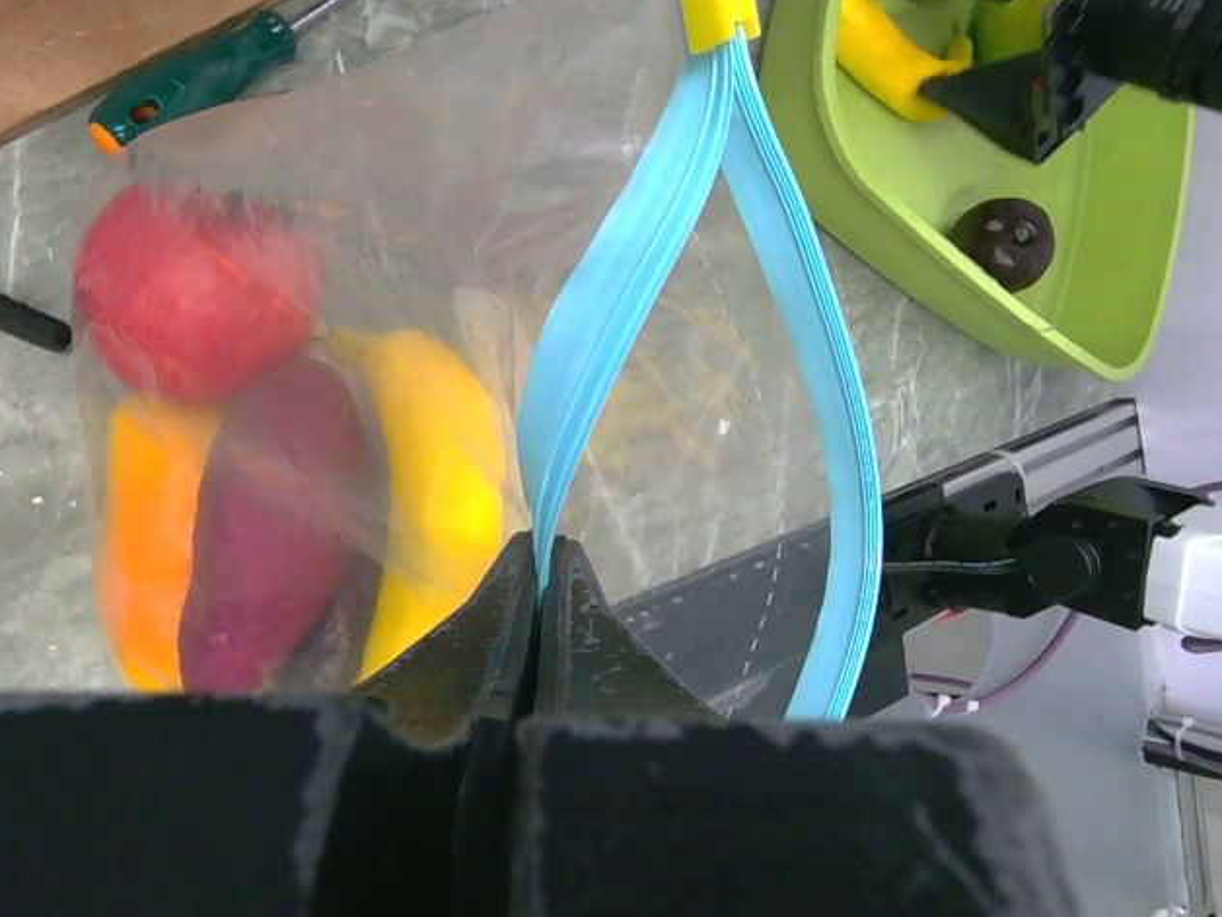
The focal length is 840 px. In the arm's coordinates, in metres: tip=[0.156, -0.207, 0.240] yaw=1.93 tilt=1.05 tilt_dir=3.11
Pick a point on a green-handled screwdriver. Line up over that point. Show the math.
Green-handled screwdriver: pixel (203, 78)
Where the gripper would land: (254, 515)
Gap right in the picture ~ -0.030 m
Gap up in the picture ~ 0.162 m
Picture right, in the arm's axes = (cos(yaw), sin(yaw)) = (cos(1.93), sin(1.93)) = (-0.352, 0.936)
Picture up, in the arm's axes = (-sin(yaw), cos(yaw)) = (-0.936, -0.352)
Move = gap right * picture right + gap up * picture up = -0.030 * (-0.352, 0.936) + 0.162 * (-0.936, -0.352) = (-0.141, -0.085) m
New position = tip + move = (0.156, -0.207) + (-0.141, -0.085) = (0.015, -0.292) m
Length of the move = sqrt((-0.141)**2 + (-0.085)**2) = 0.165 m
Already lined up (within 0.02 m)? 0.165 >= 0.02, so no
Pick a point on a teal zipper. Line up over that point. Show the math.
Teal zipper: pixel (713, 137)
Where the gripper would land: (254, 515)
Gap right in the picture ~ 0.008 m
Gap up in the picture ~ 0.066 m
Picture right, in the arm's axes = (cos(yaw), sin(yaw)) = (cos(1.93), sin(1.93)) = (-0.352, 0.936)
Picture up, in the arm's axes = (-sin(yaw), cos(yaw)) = (-0.936, -0.352)
Move = gap right * picture right + gap up * picture up = 0.008 * (-0.352, 0.936) + 0.066 * (-0.936, -0.352) = (-0.065, -0.016) m
New position = tip + move = (0.156, -0.207) + (-0.065, -0.016) = (0.091, -0.223) m
Length of the move = sqrt((-0.065)**2 + (-0.016)**2) = 0.067 m
Already lined up (within 0.02 m)? 0.067 >= 0.02, so no
